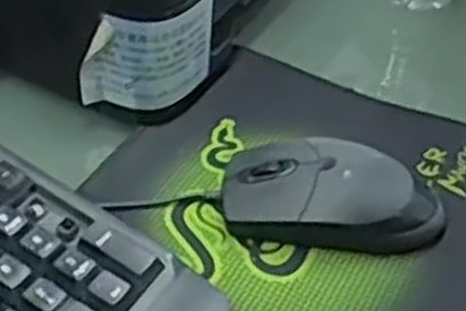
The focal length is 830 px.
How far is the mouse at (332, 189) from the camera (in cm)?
42.8
